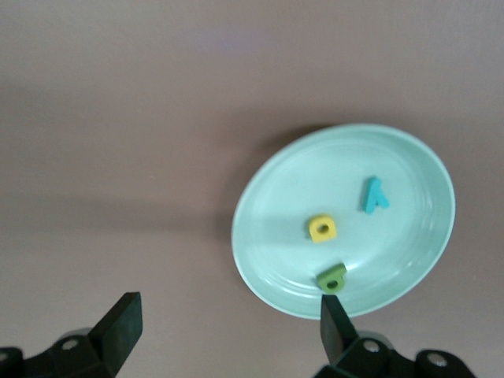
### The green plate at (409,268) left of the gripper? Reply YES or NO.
NO

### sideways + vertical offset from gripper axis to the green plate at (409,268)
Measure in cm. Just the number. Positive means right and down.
16.6, 3.3

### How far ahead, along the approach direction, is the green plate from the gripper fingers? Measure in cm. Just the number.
13.2

